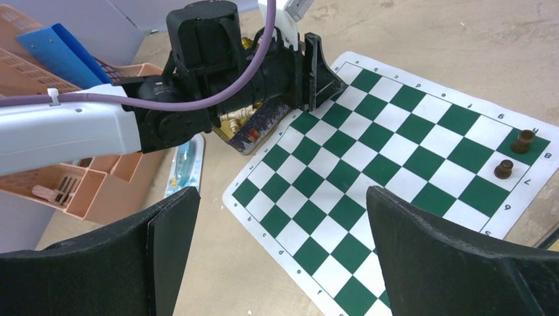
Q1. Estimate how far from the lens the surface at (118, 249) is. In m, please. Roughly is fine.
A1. ~0.08m

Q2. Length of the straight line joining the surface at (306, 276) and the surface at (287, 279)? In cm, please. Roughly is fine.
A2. ~3cm

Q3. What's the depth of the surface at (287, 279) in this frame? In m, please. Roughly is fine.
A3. ~0.38m

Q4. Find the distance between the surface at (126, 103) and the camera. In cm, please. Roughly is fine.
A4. ~27cm

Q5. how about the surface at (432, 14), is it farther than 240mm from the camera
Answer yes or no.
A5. Yes

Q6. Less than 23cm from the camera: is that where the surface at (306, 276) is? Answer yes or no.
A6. No

